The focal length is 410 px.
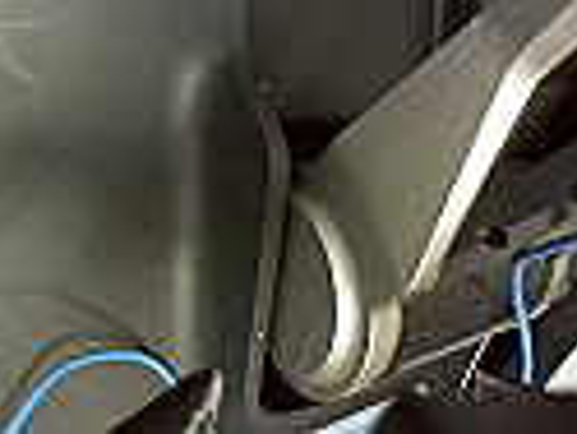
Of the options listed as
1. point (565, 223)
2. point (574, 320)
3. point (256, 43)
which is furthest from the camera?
point (574, 320)

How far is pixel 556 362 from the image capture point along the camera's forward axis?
3.191ft

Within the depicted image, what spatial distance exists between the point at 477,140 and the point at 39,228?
0.602 feet

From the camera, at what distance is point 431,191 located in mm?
156

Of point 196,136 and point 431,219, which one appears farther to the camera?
point 196,136

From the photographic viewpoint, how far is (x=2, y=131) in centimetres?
16.6

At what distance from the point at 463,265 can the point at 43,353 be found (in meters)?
0.19

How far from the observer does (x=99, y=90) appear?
182 millimetres

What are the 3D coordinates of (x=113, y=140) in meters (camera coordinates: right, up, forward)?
(-0.082, 0.036, 0.190)

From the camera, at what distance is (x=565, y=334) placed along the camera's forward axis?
980 mm

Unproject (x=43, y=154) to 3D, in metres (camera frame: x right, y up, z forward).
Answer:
(-0.107, 0.027, 0.176)

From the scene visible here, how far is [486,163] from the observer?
0.15 meters

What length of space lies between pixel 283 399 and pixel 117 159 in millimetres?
184

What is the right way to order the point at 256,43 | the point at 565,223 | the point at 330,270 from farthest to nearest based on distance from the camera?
the point at 256,43
the point at 330,270
the point at 565,223

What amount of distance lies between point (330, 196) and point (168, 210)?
8.4cm

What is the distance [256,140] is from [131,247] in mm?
83

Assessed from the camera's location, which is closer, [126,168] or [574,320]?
[126,168]

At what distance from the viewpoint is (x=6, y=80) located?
0.16 meters

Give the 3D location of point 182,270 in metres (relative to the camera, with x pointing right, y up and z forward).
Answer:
(-0.058, -0.029, 0.222)

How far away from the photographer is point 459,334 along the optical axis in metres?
0.23

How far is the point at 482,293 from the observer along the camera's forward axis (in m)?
0.22

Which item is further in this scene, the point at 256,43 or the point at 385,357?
the point at 256,43
